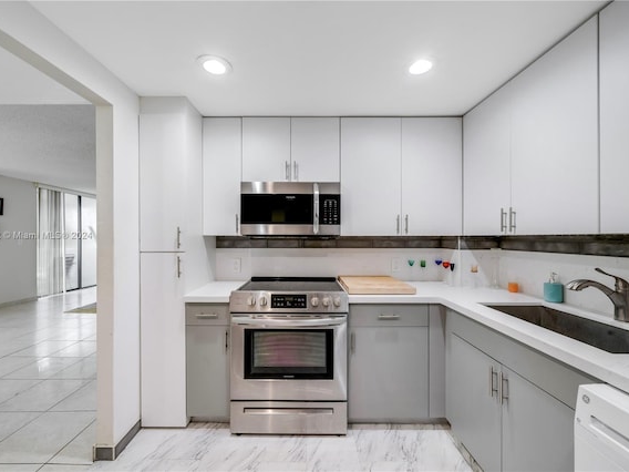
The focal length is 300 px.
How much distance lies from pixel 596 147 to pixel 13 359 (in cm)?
512

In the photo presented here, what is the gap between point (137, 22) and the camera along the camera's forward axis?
1.32 meters

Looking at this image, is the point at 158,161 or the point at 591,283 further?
the point at 158,161

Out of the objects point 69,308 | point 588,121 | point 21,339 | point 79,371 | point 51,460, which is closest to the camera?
point 588,121

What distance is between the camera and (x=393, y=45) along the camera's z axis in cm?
152

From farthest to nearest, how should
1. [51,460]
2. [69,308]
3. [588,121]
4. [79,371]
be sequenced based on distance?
1. [69,308]
2. [79,371]
3. [51,460]
4. [588,121]

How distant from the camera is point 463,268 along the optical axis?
2.47 metres

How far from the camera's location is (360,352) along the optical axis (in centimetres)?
208

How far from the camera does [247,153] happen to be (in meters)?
2.39

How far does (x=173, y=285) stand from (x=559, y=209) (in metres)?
2.29

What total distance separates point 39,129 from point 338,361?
12.9ft

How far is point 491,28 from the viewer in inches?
55.2

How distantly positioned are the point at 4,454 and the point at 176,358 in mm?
1114

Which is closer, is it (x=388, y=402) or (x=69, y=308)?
(x=388, y=402)

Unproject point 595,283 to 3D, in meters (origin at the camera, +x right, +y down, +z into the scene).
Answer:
(1.31, 0.22, 1.43)

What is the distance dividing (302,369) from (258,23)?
6.62 ft

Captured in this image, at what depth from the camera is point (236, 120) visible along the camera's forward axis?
2387 millimetres

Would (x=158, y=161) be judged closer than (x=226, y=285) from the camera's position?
Yes

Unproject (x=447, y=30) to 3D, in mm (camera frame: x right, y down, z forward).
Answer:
(621, -961, 1410)

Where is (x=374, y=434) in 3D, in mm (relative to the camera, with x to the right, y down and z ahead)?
(408, 1362, 2040)

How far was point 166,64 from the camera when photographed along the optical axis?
166 cm

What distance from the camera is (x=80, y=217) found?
7.35 m

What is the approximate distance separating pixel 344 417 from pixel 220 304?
45.2 inches
